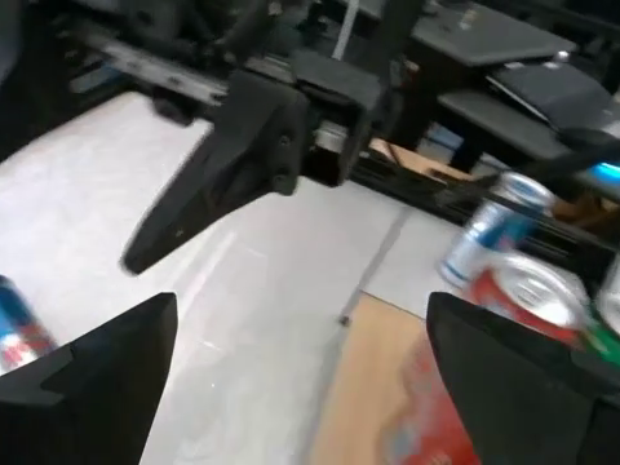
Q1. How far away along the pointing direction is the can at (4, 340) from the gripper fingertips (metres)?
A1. 0.141 metres

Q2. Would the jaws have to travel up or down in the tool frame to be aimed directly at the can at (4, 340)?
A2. down

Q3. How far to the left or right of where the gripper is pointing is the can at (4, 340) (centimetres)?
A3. left 18.2 centimetres

